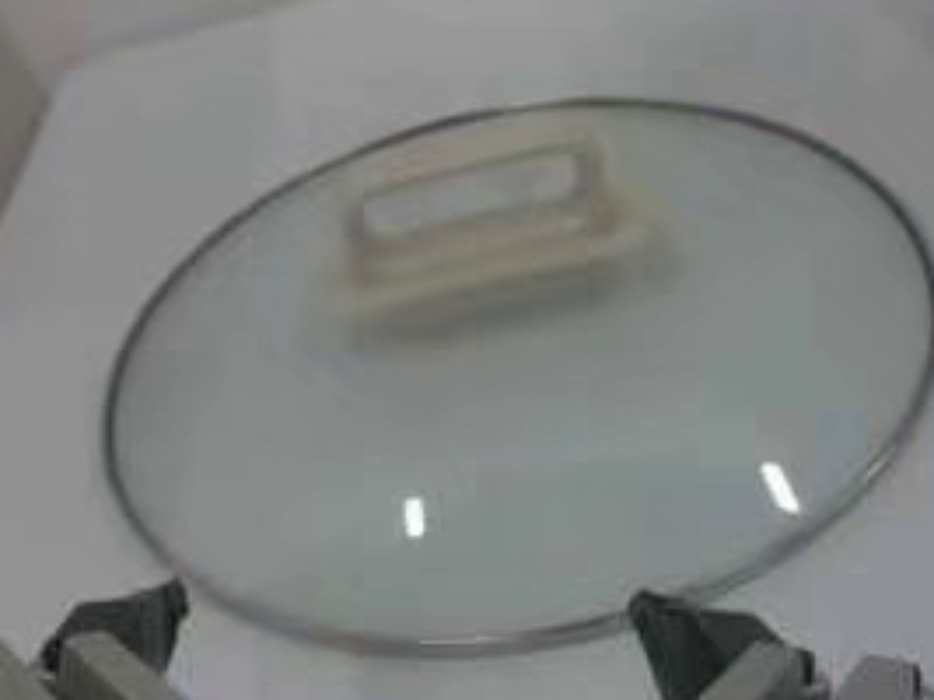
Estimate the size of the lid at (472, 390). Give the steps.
True size ≈ 27.0 cm
Edges: (123, 507), (916, 242)
Size in the image = √((916 − 123)² + (507 − 242)²) = 836 px
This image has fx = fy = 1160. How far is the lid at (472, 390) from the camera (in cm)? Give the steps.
Distance = focal length × true size / size in the image = 1160 × 27.0 / 836 = 37.5 cm
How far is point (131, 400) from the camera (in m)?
0.414
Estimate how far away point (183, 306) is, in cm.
45.3
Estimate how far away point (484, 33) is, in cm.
58.6
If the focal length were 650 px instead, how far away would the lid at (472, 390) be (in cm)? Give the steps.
Distance = focal length × true size / size in the image = 650 × 27.0 / 836 = 21.0 cm
